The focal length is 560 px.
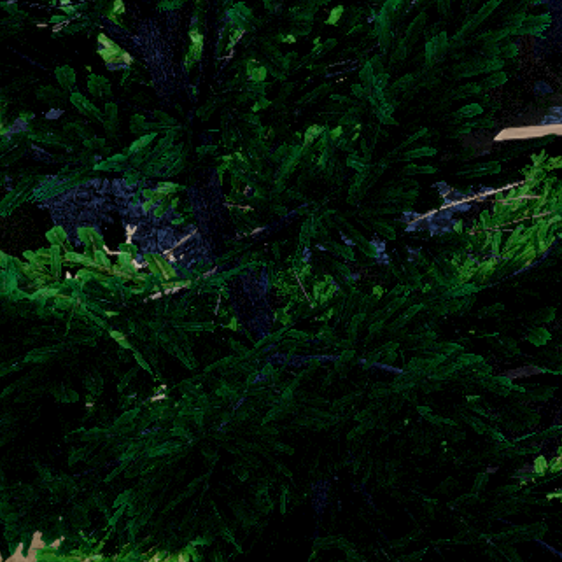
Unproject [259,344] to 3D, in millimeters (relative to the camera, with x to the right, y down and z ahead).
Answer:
(-75, 216, 1847)

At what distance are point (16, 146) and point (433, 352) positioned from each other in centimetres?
158

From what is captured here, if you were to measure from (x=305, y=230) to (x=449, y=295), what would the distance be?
0.54 metres

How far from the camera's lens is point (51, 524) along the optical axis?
1849 millimetres

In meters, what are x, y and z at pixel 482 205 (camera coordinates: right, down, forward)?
(5.17, -1.83, 15.81)

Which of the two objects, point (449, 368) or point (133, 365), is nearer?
point (449, 368)

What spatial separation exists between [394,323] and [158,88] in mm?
1504

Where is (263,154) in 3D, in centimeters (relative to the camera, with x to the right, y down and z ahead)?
(-8, -47, 225)

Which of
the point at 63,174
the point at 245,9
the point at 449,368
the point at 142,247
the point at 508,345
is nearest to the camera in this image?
the point at 449,368

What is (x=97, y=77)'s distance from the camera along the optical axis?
2415mm

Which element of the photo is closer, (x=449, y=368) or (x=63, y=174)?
(x=449, y=368)

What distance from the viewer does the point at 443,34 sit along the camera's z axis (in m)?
1.54

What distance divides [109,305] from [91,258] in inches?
41.3

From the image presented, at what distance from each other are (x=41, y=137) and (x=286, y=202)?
111 cm

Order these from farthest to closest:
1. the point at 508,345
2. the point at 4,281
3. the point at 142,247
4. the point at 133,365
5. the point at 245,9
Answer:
the point at 142,247
the point at 508,345
the point at 133,365
the point at 245,9
the point at 4,281

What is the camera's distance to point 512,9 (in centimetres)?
158

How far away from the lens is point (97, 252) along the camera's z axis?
267 cm

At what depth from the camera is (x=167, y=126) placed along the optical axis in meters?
2.16

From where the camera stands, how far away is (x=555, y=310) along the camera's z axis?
2.68m

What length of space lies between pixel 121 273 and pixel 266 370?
1297 millimetres

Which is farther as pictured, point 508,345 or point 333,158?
point 508,345

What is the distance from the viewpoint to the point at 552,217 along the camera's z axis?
12.3ft

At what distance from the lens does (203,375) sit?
193 centimetres
